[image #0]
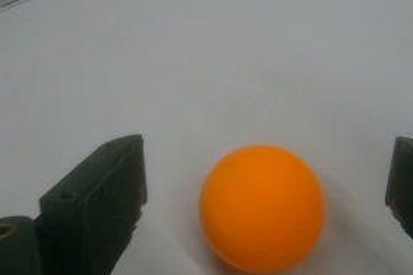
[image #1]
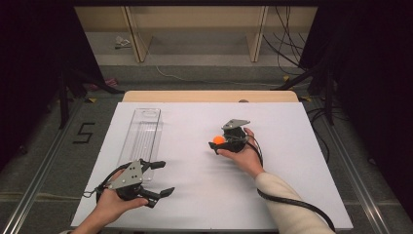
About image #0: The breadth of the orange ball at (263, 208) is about 39 mm.
